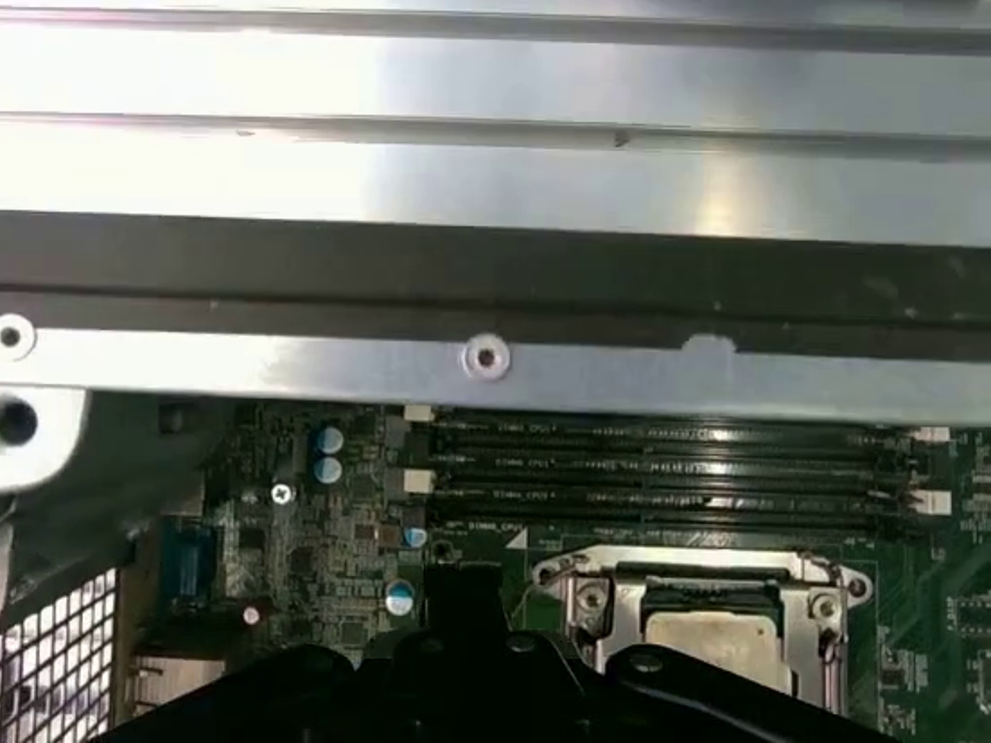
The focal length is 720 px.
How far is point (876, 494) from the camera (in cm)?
21.2
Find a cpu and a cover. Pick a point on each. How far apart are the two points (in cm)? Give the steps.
Cpu: pixel (717, 643), depth ≈ 20.6 cm
Cover: pixel (586, 594), depth ≈ 21.0 cm
Difference across the image ≈ 4.0 cm
Depth difference = 21.0 − 20.6 = 0.4 cm
Total distance = √(difference across the image² + depth difference²) = √(4.0² + 0.4²) = 4.0 cm
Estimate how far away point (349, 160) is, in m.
0.254
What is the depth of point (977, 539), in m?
0.215
